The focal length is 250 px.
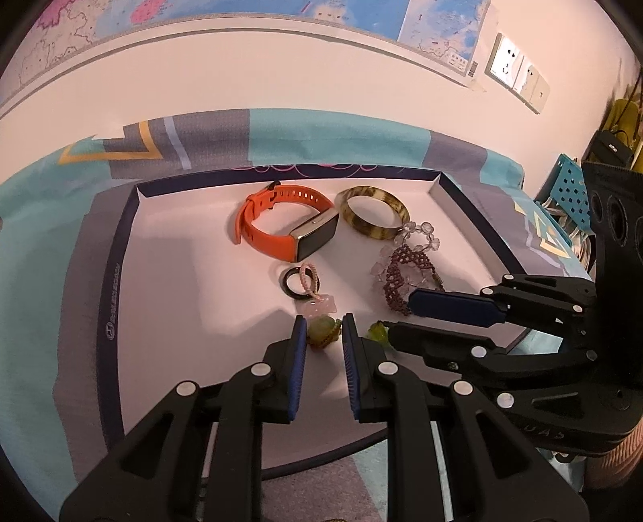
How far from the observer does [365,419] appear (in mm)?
65

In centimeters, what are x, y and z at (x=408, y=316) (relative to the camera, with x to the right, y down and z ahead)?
(5.6, 3.8, 15.2)

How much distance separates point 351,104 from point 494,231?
0.218 m

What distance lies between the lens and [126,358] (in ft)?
0.296

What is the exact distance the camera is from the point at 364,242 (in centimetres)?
18.6

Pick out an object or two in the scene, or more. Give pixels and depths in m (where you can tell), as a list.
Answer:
- purple bead bracelet (402, 273)
- brown bangle (374, 213)
- black ring (295, 281)
- blue perforated bin (571, 189)
- orange watch (281, 233)
- white tray (169, 305): 0.121 m

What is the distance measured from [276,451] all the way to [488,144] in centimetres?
55.4

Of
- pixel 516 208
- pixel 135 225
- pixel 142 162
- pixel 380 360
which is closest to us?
pixel 380 360

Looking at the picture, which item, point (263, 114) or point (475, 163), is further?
point (475, 163)

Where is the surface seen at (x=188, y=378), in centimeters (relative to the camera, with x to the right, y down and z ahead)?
(-6.8, 6.0, 10.0)

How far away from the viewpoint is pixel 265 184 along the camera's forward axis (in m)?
0.184

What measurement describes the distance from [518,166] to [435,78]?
363 mm

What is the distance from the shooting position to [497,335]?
0.494ft

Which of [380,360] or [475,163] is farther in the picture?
[475,163]

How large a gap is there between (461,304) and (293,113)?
24.7 centimetres

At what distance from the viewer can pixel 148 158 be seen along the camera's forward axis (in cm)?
20.1

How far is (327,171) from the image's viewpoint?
0.653 ft

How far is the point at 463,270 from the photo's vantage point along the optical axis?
193 mm
